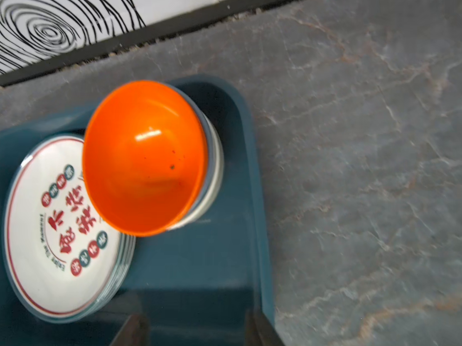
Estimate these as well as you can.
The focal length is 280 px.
How far left/right must the TCP travel to sit in line with the orange bowl at pixel <147, 161>? (in centimetres) Round it. Digits only. Use signs: + is right. -4
How far must the jaws travel forward to reach the level of the orange bowl at pixel <147, 161>? (in centimetres) Round it. Digits only. 17
